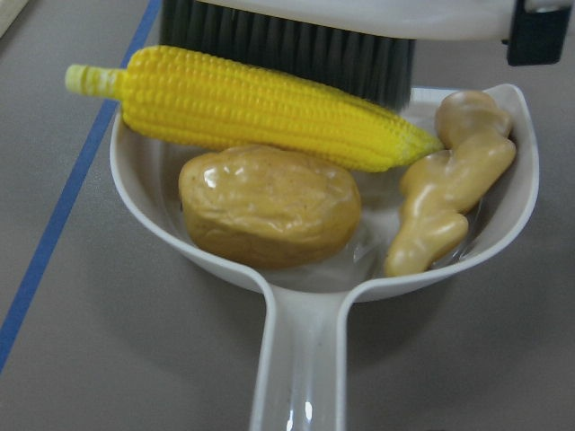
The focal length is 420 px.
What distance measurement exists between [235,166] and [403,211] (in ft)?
0.294

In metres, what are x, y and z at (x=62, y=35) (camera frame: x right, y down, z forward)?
(-0.169, -0.137, 0.312)

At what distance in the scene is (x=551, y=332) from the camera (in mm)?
219

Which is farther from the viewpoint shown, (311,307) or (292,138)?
(292,138)

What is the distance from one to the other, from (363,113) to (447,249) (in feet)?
0.269

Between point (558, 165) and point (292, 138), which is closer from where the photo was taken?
point (292, 138)

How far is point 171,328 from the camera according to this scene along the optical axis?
22.1 cm

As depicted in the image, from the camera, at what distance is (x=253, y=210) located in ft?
0.649

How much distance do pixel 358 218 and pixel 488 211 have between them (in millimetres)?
71

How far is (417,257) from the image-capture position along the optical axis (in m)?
0.202

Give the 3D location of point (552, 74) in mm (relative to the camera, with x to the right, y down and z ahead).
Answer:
(185, -101, 291)

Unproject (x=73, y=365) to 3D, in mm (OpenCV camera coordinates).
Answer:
(-110, 76, 213)

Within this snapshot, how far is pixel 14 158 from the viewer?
266 millimetres

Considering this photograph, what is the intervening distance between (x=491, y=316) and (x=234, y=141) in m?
0.164

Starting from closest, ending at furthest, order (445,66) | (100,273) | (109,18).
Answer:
(100,273), (445,66), (109,18)

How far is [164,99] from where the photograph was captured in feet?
0.661

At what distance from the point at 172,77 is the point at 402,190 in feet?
0.436

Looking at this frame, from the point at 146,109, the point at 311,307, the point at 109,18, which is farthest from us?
the point at 109,18

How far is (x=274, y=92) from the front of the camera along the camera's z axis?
0.210 m

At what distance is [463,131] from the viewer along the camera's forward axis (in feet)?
0.732

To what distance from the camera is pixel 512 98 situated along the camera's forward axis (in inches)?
9.73

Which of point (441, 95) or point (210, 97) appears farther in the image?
point (441, 95)

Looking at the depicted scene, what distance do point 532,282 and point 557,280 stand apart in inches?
0.56
